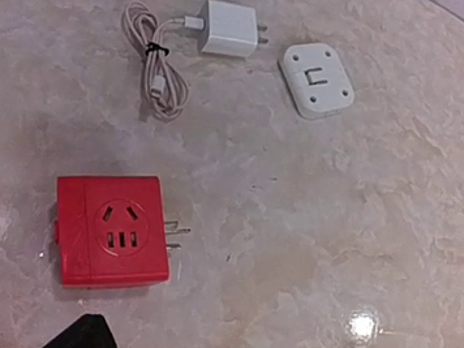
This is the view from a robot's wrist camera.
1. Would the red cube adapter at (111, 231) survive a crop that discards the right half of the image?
Yes
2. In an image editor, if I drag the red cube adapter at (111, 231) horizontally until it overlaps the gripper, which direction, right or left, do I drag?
Right
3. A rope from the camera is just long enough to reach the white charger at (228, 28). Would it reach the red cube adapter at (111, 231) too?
Yes
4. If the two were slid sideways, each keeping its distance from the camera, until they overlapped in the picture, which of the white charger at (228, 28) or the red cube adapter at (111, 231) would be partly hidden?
The white charger
